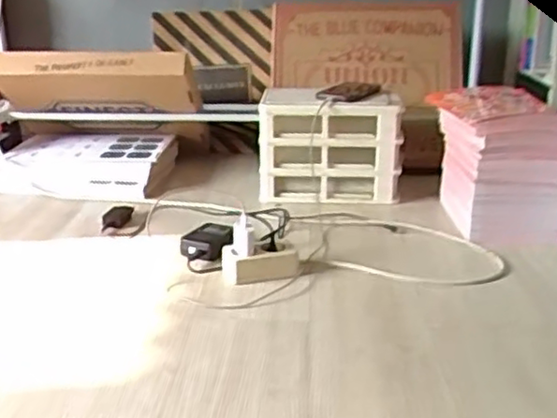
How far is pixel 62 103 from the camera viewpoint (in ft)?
5.056

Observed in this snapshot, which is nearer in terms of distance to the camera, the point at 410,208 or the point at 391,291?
the point at 391,291

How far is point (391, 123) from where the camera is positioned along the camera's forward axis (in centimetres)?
131.0

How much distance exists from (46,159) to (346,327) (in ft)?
2.763

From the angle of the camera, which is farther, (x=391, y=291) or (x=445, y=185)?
(x=445, y=185)

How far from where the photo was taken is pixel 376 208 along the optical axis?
137.1cm

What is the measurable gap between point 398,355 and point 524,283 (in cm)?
30.0

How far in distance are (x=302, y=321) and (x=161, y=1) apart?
1.243 m

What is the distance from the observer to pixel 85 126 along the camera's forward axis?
1.606 m

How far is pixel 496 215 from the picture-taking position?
3.841 ft

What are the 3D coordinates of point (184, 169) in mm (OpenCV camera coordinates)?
(-232, -99, 1681)

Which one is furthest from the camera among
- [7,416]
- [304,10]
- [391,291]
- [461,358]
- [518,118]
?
[304,10]

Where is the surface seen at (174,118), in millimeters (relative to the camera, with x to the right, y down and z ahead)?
(-236, -205, 1540)

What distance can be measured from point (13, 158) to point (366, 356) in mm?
961

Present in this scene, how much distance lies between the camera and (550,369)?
80.7cm

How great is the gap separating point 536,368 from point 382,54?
884 mm

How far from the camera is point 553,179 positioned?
113.6 centimetres

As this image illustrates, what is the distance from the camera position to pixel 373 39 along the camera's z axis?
5.150ft

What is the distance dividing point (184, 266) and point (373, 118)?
479 millimetres

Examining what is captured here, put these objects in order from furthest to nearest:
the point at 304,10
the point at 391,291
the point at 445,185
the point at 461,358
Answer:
the point at 304,10 > the point at 445,185 > the point at 391,291 > the point at 461,358

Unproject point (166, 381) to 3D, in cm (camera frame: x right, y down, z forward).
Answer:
(-13.2, 20.2, 79.5)

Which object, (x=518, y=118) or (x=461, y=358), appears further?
(x=518, y=118)

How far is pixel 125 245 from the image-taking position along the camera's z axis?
1.189 metres
